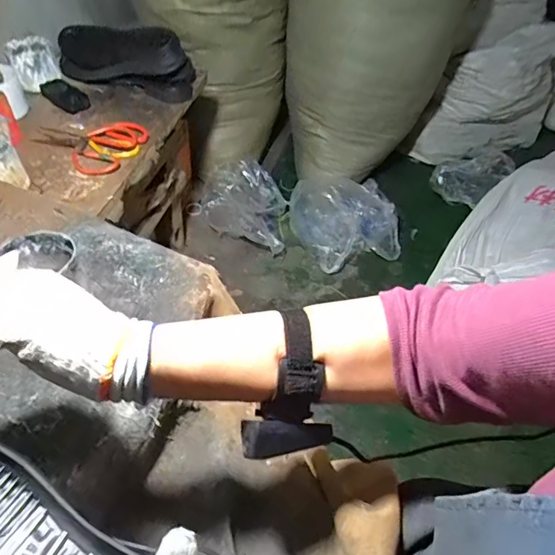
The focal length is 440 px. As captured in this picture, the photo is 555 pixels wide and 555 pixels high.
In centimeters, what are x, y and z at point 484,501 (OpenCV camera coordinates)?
(12.5, 13.5, 26.8)

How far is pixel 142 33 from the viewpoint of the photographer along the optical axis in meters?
0.958

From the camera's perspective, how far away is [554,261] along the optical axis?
3.715 feet

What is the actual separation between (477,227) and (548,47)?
2.666 ft

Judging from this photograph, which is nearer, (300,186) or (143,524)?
(143,524)

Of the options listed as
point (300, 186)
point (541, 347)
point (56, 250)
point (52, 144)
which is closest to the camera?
point (541, 347)

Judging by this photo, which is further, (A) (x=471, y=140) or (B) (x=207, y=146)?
(A) (x=471, y=140)

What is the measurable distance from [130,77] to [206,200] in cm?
50.9

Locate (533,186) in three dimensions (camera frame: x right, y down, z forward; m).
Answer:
(0.764, -0.272, 1.323)

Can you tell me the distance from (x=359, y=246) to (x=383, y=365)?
1.086 m

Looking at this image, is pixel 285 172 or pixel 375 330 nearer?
pixel 375 330

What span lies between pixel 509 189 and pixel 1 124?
126.9 cm

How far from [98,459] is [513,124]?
1824mm

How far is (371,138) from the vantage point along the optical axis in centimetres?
147.7

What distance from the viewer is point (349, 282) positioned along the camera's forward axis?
53.25 inches

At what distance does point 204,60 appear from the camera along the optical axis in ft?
5.033

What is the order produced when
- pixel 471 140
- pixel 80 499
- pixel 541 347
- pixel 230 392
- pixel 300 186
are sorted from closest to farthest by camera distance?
pixel 541 347
pixel 230 392
pixel 80 499
pixel 300 186
pixel 471 140

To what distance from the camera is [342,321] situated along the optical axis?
34.7 centimetres

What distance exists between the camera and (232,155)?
62.06 inches

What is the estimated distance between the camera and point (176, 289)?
0.575m

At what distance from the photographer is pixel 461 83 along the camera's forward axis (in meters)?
1.556

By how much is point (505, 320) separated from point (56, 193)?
2.382ft

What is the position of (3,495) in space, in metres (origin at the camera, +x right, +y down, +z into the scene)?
(-0.167, 0.133, 0.270)
